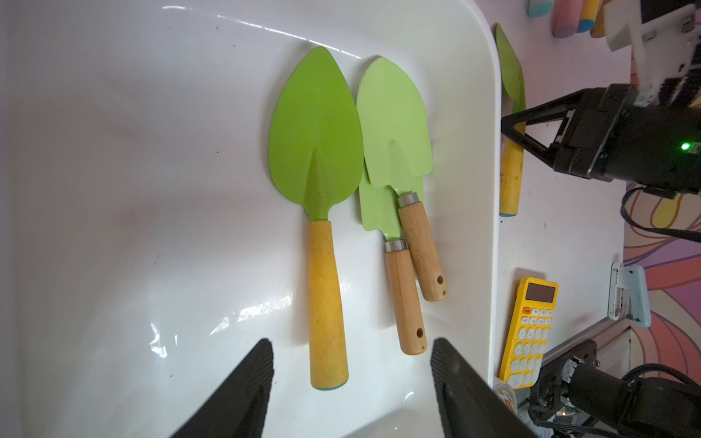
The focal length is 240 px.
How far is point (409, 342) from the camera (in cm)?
19.2
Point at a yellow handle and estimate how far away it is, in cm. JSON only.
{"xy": [327, 335], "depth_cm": 15.8}
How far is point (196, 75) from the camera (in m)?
0.14
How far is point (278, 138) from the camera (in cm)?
16.6
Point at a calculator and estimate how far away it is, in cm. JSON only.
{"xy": [536, 292], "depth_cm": 31.5}
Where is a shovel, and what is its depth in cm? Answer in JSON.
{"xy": [315, 140], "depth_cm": 17.7}
